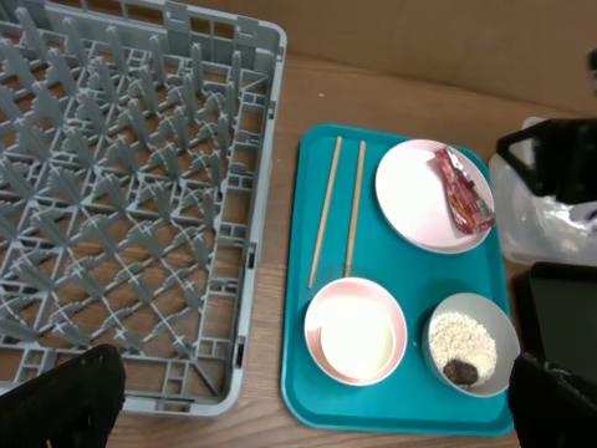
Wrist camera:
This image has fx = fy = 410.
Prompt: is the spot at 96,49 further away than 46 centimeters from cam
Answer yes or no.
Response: Yes

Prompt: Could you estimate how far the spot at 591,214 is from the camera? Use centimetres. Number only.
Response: 55.1

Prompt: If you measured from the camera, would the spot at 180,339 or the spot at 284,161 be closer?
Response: spot at 180,339

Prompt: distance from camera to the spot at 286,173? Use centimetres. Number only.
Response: 57.8

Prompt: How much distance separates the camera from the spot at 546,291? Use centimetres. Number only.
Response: 56.4

